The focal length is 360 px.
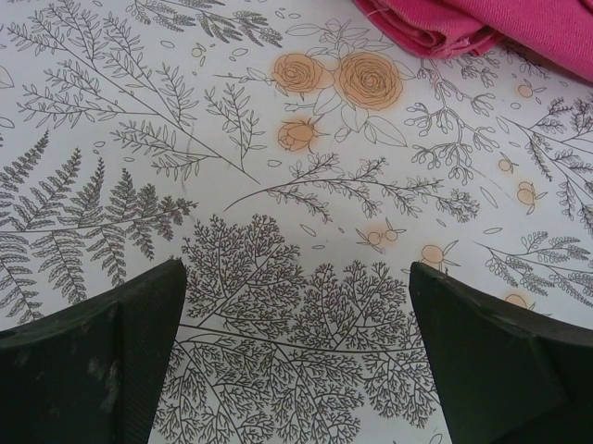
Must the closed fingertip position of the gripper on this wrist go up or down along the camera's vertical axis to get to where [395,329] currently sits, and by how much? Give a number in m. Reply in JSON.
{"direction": "down", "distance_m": 0.031}

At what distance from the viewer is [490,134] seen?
205 mm

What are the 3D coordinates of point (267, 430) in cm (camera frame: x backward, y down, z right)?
(-15.2, 8.8, -1.1)

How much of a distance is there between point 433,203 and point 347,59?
0.097 meters

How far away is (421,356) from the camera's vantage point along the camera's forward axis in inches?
6.57

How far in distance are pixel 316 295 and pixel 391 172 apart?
0.251 ft

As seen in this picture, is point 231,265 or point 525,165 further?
point 525,165

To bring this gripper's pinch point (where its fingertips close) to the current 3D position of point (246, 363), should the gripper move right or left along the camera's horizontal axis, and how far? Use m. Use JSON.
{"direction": "left", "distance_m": 0.022}

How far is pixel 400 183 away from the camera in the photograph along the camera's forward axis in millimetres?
191

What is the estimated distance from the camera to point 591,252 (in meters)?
0.191

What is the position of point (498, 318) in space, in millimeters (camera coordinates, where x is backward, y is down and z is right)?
(-85, 23, 49)

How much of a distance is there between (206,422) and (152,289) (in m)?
0.073

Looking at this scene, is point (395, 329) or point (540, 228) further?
point (540, 228)

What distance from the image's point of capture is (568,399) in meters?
0.062

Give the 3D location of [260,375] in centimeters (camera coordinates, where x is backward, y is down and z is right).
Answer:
(-15.8, 6.7, -1.4)

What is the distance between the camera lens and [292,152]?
189 mm

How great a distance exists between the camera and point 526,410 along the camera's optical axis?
0.238ft

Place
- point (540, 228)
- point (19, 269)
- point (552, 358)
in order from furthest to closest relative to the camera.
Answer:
point (540, 228) → point (19, 269) → point (552, 358)

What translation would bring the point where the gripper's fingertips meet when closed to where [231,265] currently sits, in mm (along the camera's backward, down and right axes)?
(-20, 1, -30)

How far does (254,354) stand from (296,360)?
19 mm

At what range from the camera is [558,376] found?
2.51 inches

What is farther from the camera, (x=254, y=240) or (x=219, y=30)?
(x=219, y=30)

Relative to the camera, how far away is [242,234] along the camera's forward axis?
17.4 centimetres

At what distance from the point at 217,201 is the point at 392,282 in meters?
0.094

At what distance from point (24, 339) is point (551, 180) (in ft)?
0.791

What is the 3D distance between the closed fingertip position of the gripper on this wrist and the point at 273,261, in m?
0.025

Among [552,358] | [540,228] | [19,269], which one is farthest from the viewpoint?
[540,228]
